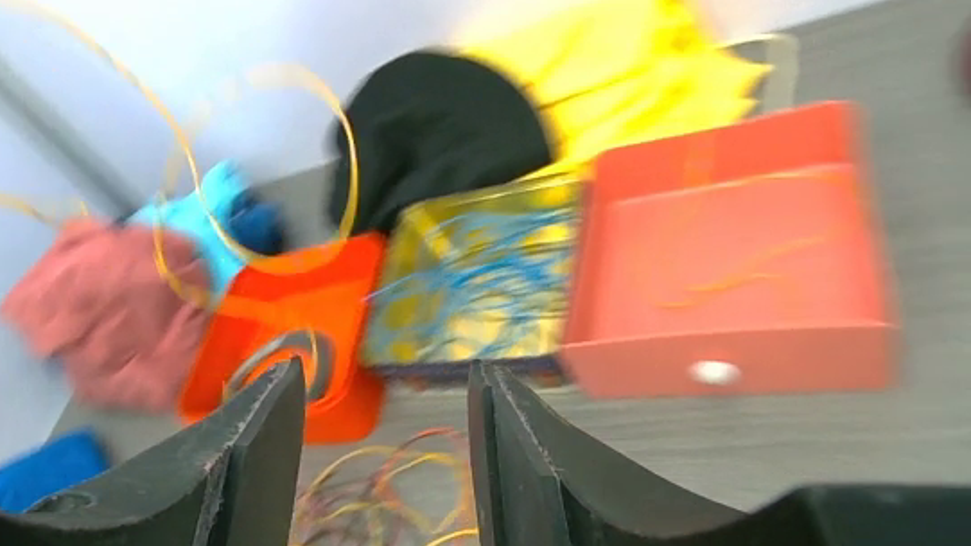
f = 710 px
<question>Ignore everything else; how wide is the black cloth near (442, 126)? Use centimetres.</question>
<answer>~17 centimeters</answer>
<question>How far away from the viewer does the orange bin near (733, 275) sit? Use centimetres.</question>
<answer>~50 centimeters</answer>
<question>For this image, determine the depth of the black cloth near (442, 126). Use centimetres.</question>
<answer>~69 centimeters</answer>
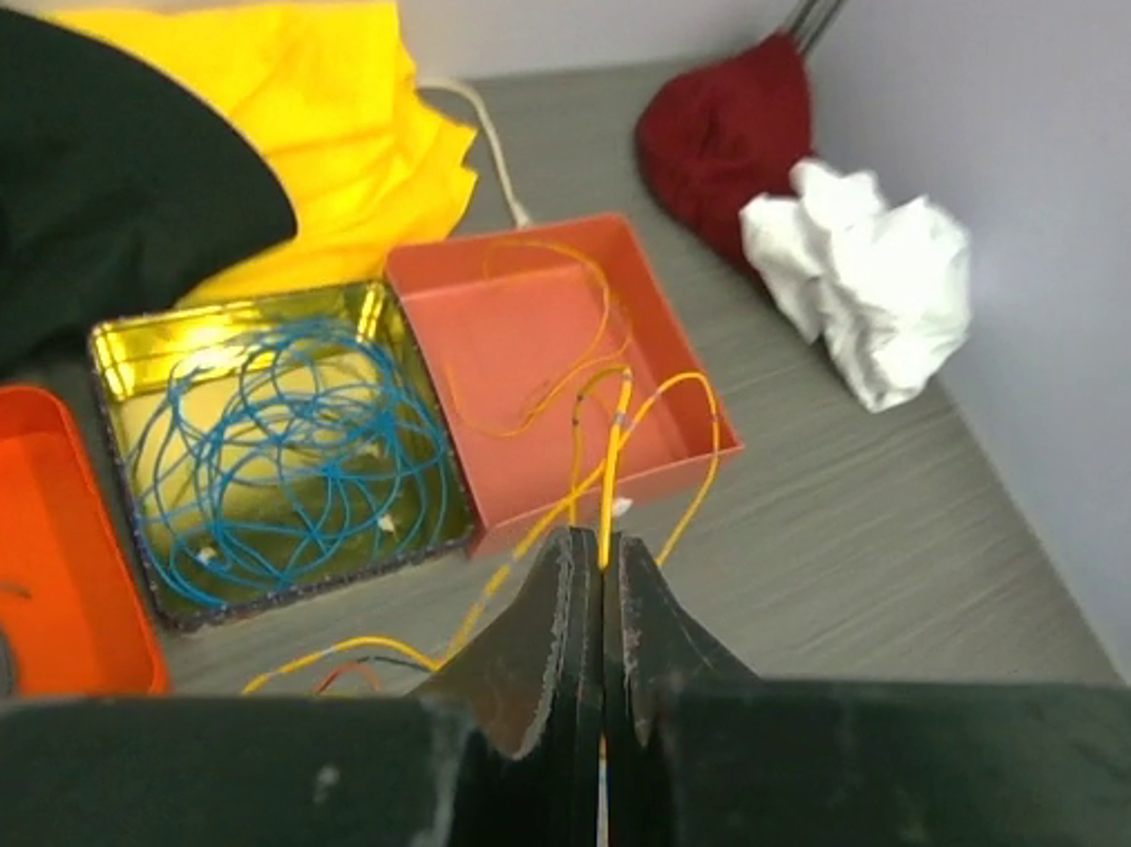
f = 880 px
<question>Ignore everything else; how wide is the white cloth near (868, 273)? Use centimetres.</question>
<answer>~19 centimeters</answer>
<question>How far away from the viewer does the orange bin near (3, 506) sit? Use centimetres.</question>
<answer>~46 centimeters</answer>
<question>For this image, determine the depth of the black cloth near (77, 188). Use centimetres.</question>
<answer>~49 centimeters</answer>
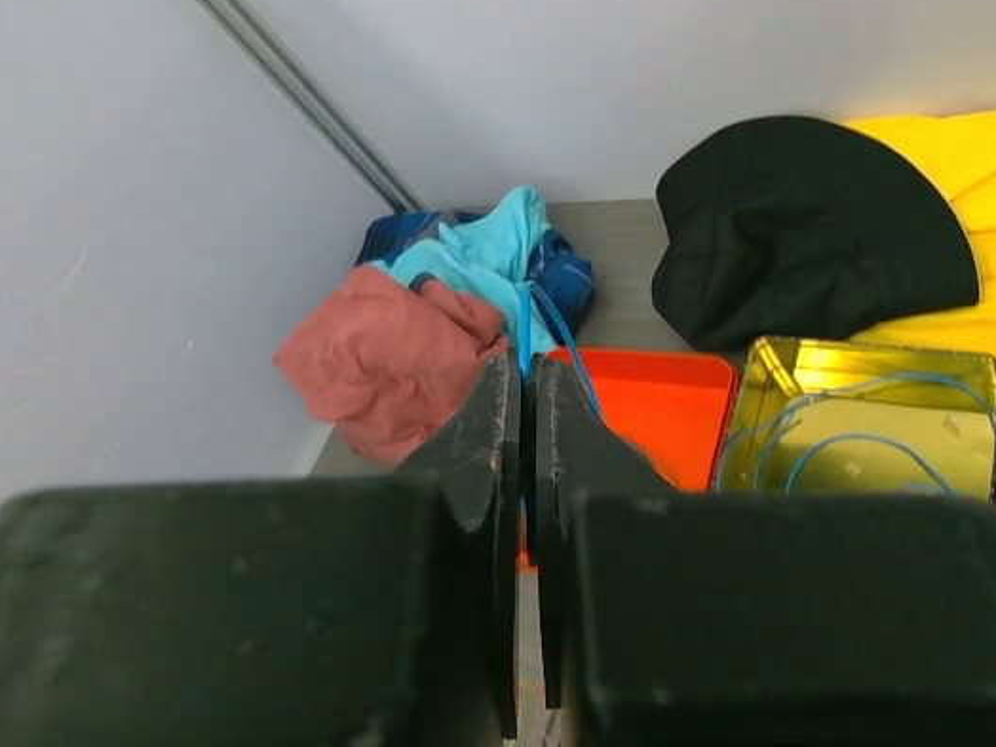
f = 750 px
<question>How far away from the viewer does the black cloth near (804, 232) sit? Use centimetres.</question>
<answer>~60 centimeters</answer>
